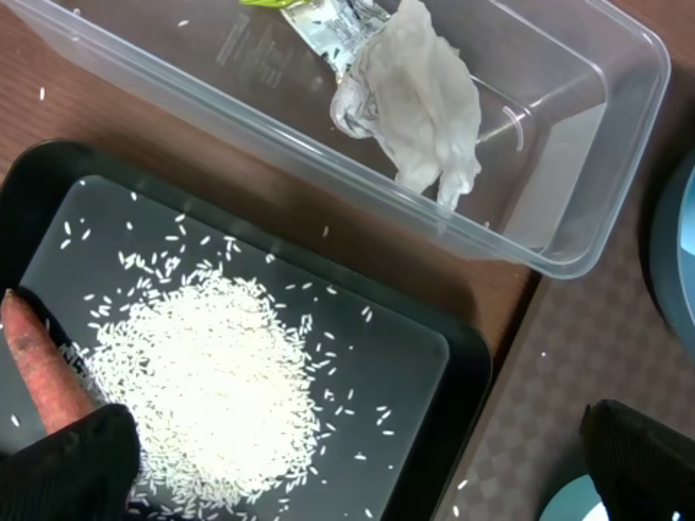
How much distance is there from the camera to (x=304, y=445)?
28.3 centimetres

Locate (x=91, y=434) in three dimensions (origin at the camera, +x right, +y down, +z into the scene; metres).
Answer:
(-0.044, 0.030, 0.081)

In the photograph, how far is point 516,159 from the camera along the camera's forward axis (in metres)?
0.314

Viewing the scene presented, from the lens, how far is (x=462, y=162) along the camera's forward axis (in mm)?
262

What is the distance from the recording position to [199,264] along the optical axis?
0.277m

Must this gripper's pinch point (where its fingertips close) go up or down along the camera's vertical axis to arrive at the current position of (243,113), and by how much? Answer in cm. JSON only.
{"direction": "up", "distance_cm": 9.7}

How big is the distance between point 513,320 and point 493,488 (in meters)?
0.110

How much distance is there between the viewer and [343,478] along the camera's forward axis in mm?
287

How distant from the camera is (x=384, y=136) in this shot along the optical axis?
250 mm

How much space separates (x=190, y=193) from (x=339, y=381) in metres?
0.141

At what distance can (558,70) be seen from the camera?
268 millimetres

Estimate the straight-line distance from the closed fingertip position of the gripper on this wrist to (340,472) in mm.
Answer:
214

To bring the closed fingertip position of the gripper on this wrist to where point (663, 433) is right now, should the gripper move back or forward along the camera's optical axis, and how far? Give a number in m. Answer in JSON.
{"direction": "back", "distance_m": 0.020}

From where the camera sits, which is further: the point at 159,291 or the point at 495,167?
the point at 495,167

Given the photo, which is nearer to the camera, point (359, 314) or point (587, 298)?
point (359, 314)

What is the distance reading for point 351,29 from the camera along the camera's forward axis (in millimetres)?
289

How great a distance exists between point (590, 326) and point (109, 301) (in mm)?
306

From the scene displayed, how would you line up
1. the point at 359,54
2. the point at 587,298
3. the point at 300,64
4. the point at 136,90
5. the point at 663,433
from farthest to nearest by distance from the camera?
the point at 587,298
the point at 300,64
the point at 136,90
the point at 359,54
the point at 663,433

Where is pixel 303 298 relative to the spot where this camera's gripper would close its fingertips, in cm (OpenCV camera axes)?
(-2.8, -1.1, 19.1)

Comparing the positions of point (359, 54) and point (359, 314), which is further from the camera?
point (359, 314)

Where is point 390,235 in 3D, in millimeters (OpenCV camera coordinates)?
(27, -16, 299)

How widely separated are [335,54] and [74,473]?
27.0cm

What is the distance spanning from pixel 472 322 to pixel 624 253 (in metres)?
0.122

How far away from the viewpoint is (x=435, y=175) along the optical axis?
26.3 centimetres

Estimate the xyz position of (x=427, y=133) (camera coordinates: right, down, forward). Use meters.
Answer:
(0.043, -0.068, 0.252)

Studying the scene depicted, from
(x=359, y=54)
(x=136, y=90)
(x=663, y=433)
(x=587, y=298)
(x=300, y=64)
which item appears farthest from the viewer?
(x=587, y=298)

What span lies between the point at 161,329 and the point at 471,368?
0.609ft
